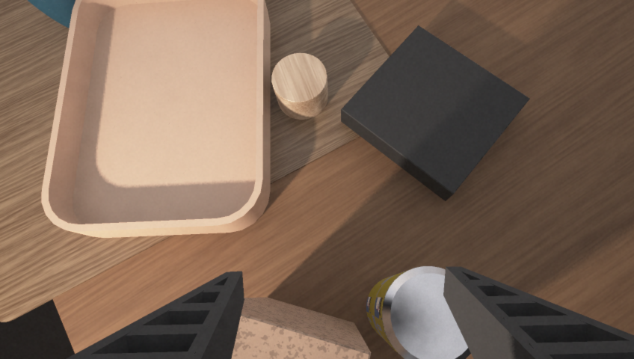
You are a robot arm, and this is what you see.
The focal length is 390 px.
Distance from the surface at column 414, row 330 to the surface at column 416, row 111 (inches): 8.2 inches
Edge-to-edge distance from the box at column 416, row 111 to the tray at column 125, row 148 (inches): 2.7 inches
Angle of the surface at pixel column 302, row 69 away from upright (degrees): 90°
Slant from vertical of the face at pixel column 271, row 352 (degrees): 90°
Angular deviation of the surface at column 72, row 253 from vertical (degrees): 90°
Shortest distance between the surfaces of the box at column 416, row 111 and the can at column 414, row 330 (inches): 3.1 inches
